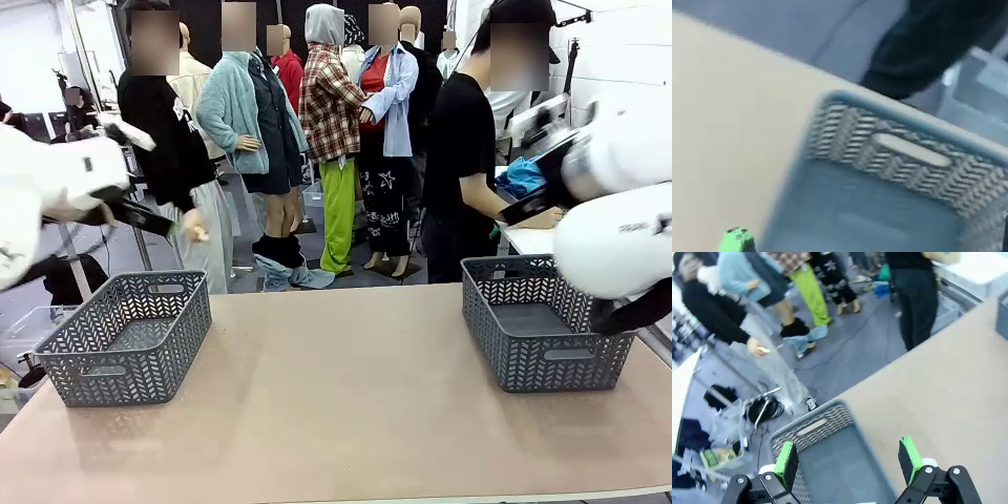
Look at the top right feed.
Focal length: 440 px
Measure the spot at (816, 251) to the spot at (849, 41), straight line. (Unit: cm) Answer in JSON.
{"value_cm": 145.3}
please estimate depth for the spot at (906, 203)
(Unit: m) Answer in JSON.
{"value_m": 0.516}
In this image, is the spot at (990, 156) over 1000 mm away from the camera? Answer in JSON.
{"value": false}
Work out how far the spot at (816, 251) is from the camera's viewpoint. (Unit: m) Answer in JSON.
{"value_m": 0.464}
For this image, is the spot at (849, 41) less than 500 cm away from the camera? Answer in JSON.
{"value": true}
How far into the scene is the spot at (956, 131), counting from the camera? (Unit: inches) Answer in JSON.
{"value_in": 23.3}
